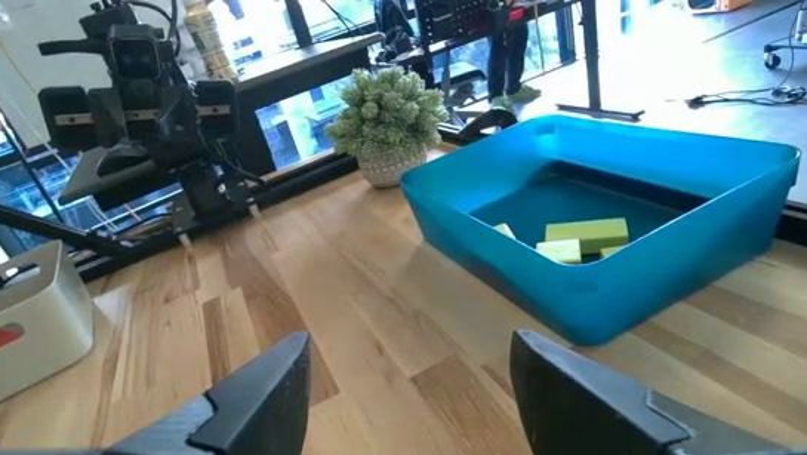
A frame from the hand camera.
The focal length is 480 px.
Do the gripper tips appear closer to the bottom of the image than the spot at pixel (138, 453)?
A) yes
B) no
B)

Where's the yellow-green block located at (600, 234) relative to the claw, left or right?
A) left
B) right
B)

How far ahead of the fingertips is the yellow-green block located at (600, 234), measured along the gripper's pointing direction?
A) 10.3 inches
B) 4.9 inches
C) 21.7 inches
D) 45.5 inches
A)

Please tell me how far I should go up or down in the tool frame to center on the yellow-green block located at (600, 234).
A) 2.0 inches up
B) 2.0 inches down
B)

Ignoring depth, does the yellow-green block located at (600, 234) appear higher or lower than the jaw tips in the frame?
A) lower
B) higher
B)

